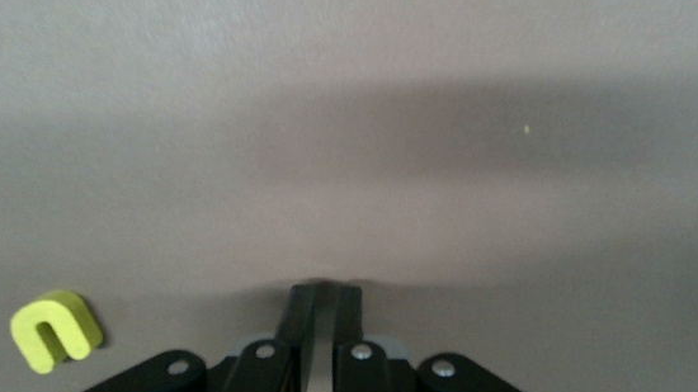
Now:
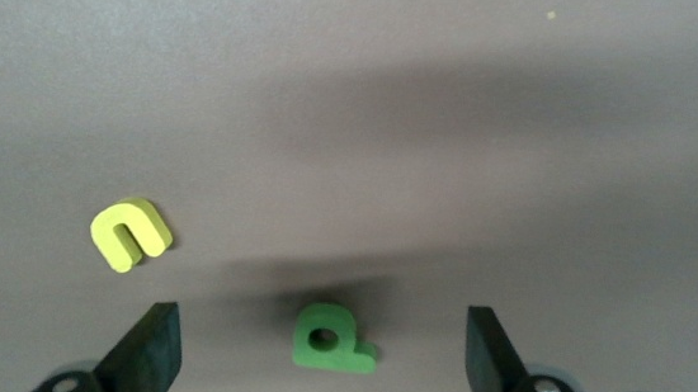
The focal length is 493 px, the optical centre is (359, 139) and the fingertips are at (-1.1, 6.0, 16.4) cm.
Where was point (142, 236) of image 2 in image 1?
[66, 337]
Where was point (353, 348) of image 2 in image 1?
out of view
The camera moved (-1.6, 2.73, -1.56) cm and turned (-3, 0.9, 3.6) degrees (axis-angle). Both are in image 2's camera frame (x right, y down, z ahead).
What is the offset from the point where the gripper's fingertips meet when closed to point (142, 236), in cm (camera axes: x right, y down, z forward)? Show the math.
Same point in image 1: (66, 337)
Lens distortion: small
Corrected for the turn = (66, 337) rotated by (3, -0.9, -3.6) degrees = (74, 327)
Shift in y = 327 - 236 = 91 px
Pixels from centre = 327 - 139 = 188 px
Depth = (focal length * move down - pixels from centre * move ahead) / shift = (493 * 2.73 - 188 * (-1.56)) / 91 = (1345.89 - (-293.28)) / 91 = 1639.17 / 91 = 18.0 cm
Right of the camera = (x - centre x) * depth / focal length = (142 - 359) * 18.0 / 493 = -7.9 cm
Down from the camera = (y - centre y) * depth / focal length = (236 - 139) * 18.0 / 493 = 3.5 cm
From the fingertips = (right, down, depth) - fingertips = (-7.9, 3.5, 18.0) - (-1.1, 6.0, 16.4) = (-6.8, -2.5, 1.6) cm
Would closing now pinch that exact spot? no
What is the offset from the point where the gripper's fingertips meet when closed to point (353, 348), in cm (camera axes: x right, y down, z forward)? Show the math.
Same point in image 1: out of view, so can't triangulate
Estimated depth ≈ 18.7 cm
Right of the camera = (x - centre x) * depth / focal length = (353 - 359) * 18.7 / 493 = -0.2 cm
Down from the camera = (y - centre y) * depth / focal length = (348 - 139) * 18.7 / 493 = 7.9 cm
From the fingertips = (right, down, depth) - fingertips = (-0.2, 7.9, 18.7) - (-1.1, 6.0, 16.4) = (0.9, 1.9, 2.3) cm
Would closing now pinch that exact spot? no
